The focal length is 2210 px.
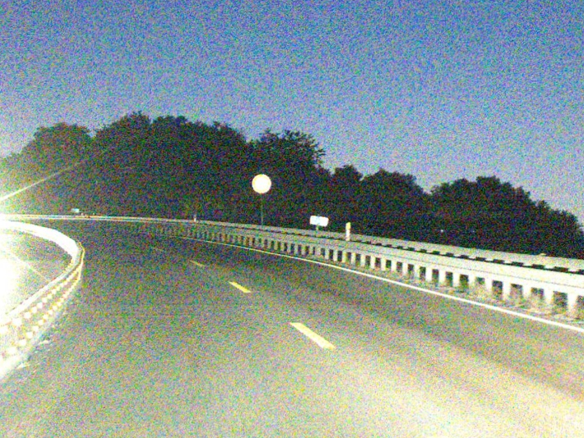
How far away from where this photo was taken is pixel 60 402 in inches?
692

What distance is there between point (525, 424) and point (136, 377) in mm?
5100

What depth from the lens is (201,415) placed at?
1637cm

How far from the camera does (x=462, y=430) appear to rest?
15517 mm

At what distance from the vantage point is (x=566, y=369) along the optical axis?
21.9m

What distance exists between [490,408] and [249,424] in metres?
2.50

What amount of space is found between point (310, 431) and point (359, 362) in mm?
7274

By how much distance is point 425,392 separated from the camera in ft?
61.7

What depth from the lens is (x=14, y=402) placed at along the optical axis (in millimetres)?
17443

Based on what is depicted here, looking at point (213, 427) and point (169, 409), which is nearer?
point (213, 427)

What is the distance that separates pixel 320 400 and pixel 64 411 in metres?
2.23

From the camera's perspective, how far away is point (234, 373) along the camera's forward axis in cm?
2076

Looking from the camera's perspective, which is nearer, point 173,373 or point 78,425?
point 78,425

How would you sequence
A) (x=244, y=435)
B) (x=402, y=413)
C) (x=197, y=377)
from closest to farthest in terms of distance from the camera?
(x=244, y=435) → (x=402, y=413) → (x=197, y=377)

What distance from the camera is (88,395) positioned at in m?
18.2

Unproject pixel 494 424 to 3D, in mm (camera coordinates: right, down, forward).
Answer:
(1478, 1485, 16120)

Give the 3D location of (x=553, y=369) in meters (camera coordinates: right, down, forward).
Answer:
(2.57, 1.47, 21.77)

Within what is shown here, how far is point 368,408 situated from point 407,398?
1.06 meters

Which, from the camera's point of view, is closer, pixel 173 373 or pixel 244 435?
pixel 244 435

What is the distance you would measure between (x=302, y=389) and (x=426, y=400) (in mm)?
1435

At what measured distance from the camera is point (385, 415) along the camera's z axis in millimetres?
16671

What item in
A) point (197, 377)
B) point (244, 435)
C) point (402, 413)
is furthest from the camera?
point (197, 377)

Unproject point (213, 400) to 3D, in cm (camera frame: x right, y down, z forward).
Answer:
(-63, 145, 1775)
